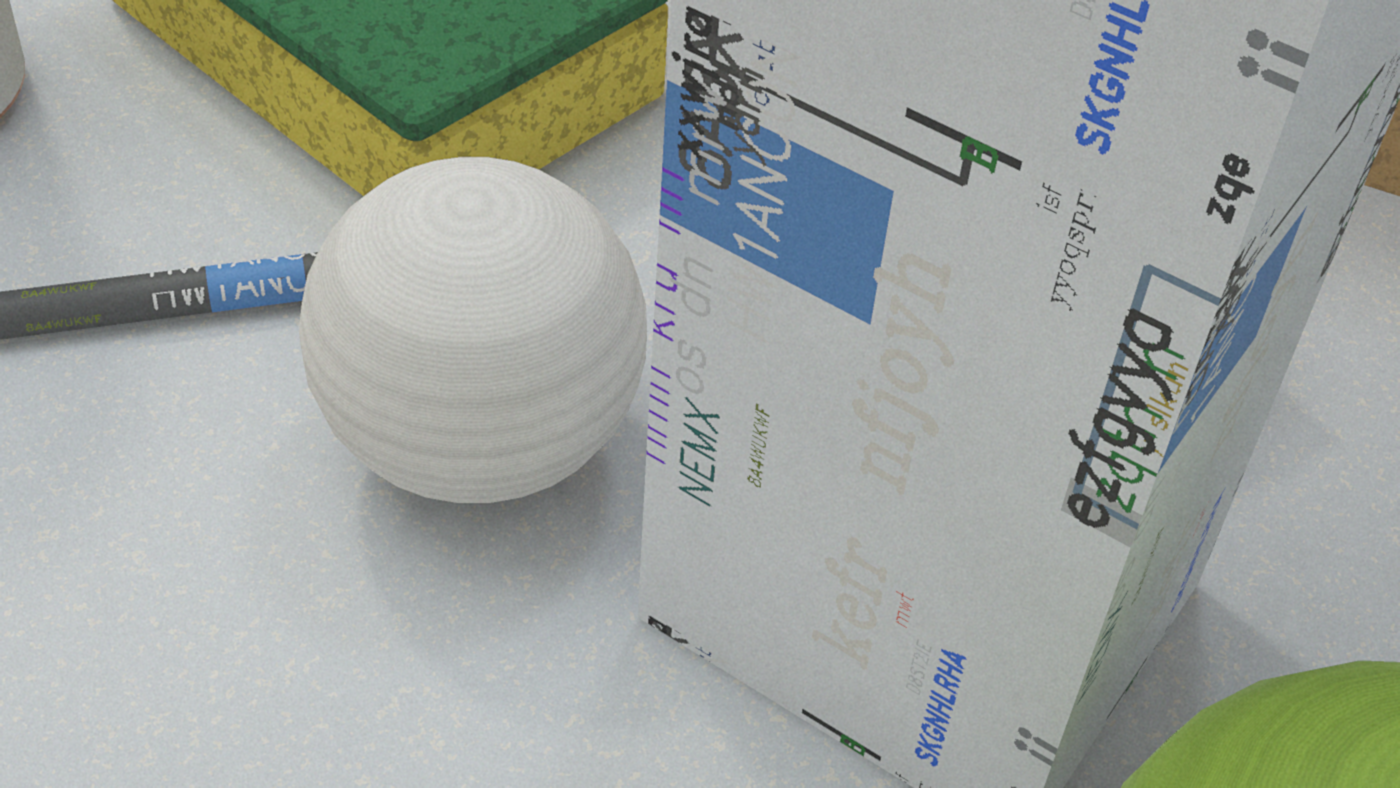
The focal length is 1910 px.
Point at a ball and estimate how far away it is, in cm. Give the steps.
Position in the image: (473, 330)
Opposite edges: (473, 157), (473, 502)
Apparent span = 502 − 157 = 345 px
True span ≈ 5.5 cm
Distance from the camera = focal length × true span / apparent span = 1910 × 5.5 / 345 = 30.4 cm
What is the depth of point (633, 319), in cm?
30.5
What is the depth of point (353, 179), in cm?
37.4
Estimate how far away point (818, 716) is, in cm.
29.7
